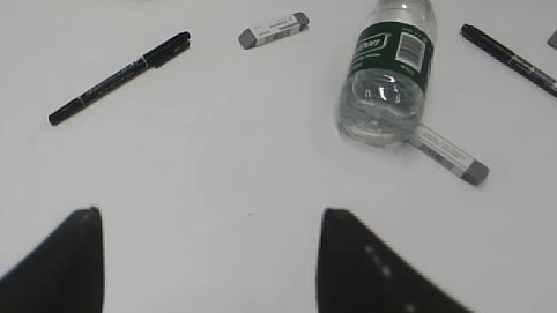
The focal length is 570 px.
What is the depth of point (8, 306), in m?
0.081
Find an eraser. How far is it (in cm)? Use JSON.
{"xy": [292, 24], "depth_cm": 50.8}
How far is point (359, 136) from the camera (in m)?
0.441
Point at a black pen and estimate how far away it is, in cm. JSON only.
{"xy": [177, 43], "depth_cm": 48.9}
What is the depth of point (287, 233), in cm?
39.1
